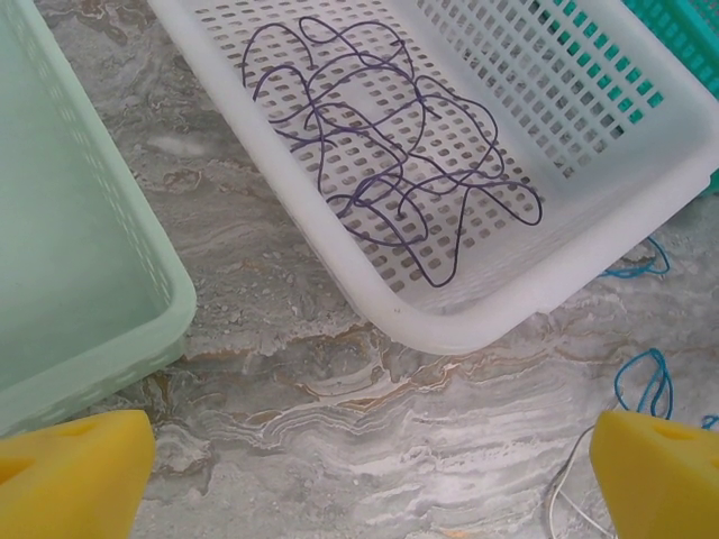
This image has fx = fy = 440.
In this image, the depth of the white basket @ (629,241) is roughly 0.195 meters.
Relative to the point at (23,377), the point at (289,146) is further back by 0.085 meters.
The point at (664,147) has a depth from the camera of 0.265 meters.
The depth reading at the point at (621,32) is 0.270 meters.
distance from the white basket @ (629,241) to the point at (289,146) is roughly 0.202 meters
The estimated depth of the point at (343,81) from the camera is 0.324 meters.
